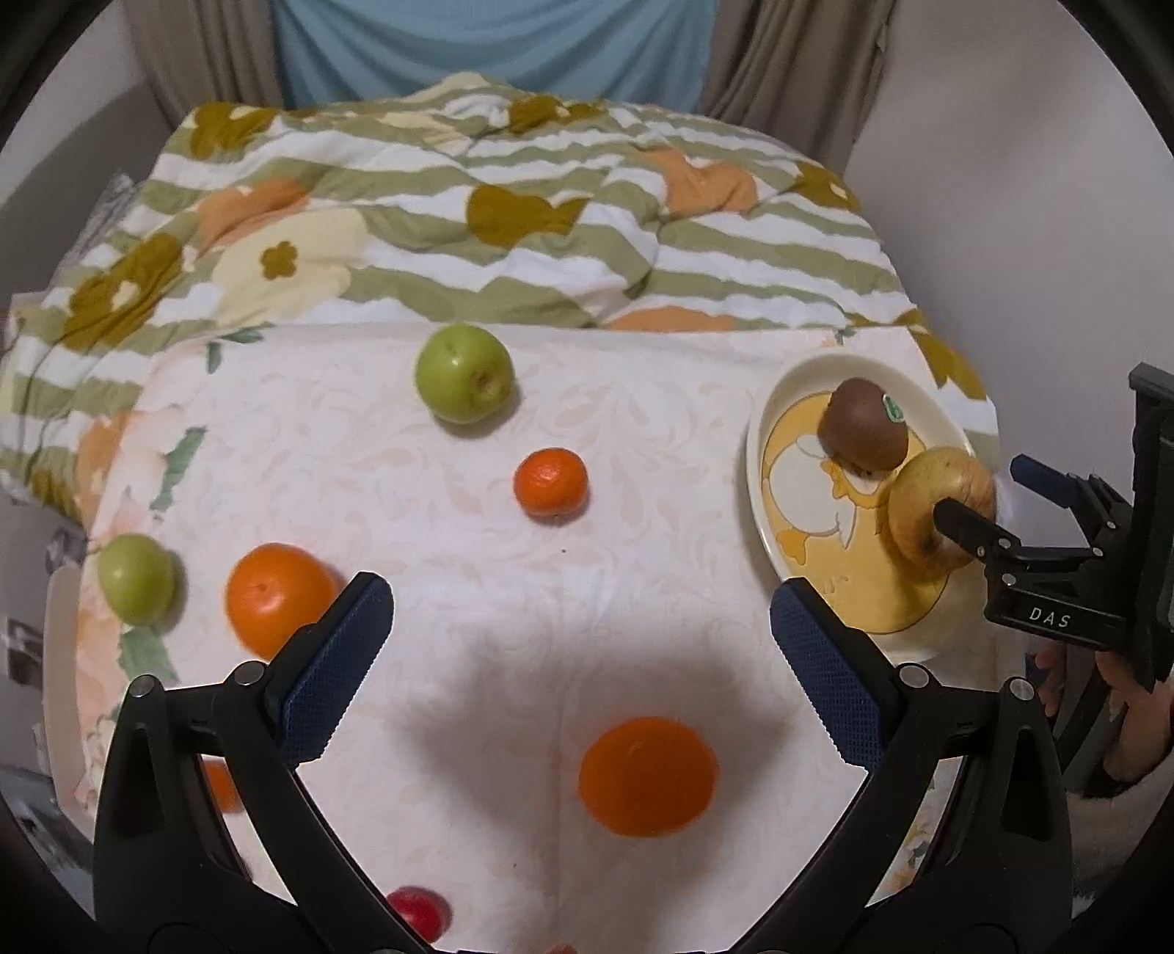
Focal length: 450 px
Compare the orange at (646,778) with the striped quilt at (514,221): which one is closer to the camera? the orange
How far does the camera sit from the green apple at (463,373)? approximately 21.6 cm
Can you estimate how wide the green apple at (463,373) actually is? approximately 5.1 cm
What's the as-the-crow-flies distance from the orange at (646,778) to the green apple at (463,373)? approximately 20.1 cm
